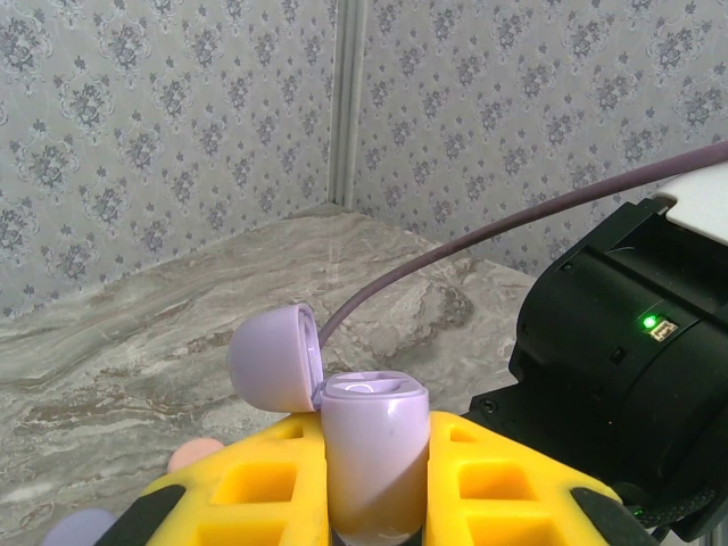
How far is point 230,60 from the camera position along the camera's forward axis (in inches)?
26.47

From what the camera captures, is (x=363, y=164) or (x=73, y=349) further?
(x=363, y=164)

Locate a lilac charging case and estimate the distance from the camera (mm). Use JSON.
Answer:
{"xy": [377, 479], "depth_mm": 71}

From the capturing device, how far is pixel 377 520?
0.233 ft

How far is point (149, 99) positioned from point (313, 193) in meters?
0.404

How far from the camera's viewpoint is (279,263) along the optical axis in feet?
2.300

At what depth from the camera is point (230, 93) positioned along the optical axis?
0.693 meters

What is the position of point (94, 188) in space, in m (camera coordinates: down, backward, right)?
(-0.109, -0.570, -0.344)

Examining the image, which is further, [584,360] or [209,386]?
[209,386]

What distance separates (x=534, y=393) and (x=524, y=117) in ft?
2.178

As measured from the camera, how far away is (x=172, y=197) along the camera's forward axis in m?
0.668

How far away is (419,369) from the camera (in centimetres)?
52.2

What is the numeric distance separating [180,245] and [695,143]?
0.753 m

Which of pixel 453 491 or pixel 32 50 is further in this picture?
pixel 32 50

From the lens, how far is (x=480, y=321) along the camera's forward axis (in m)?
0.618

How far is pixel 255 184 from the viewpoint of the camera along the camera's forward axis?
800 millimetres

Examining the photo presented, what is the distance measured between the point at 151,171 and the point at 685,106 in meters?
0.728

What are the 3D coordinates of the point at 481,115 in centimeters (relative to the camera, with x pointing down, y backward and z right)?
(-26.8, -75.6, 20.4)
